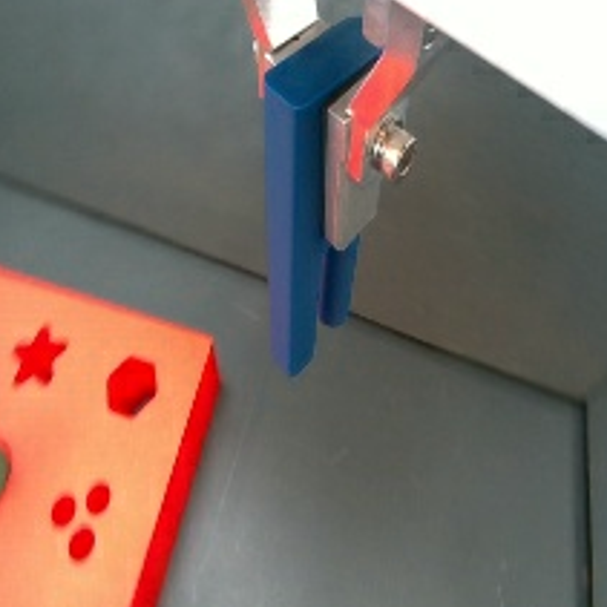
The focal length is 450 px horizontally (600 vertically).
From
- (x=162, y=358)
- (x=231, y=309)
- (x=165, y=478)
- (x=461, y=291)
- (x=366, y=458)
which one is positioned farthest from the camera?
(x=231, y=309)

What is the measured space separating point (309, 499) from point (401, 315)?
135mm

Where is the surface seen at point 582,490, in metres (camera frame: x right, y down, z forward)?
(0.207, 0.104, 0.334)

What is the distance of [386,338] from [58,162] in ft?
1.10

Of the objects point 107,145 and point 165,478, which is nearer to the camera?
point 165,478

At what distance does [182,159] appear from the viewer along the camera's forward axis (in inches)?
15.68

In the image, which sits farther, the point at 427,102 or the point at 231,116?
the point at 231,116

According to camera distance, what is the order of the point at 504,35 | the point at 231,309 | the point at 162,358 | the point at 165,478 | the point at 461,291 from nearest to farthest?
the point at 504,35 → the point at 165,478 → the point at 162,358 → the point at 461,291 → the point at 231,309

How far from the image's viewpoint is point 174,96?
0.39m

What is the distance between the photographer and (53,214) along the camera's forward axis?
1.425ft

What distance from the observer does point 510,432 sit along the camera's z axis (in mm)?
351

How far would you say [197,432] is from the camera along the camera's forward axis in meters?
0.32

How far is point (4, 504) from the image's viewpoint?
26.9 centimetres

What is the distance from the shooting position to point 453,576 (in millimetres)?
306

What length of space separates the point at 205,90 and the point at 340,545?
0.29m

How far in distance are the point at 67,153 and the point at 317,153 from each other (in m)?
0.38

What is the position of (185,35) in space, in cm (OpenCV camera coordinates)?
(-10.2, -17.3, 37.9)

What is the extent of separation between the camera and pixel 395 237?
36.7 cm

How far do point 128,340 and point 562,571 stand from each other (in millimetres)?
324

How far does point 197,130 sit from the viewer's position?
0.39 meters

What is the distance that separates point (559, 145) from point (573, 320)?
4.00 inches

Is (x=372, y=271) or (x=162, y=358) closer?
(x=162, y=358)

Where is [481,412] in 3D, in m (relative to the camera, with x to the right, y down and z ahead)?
(0.142, 0.065, 0.358)
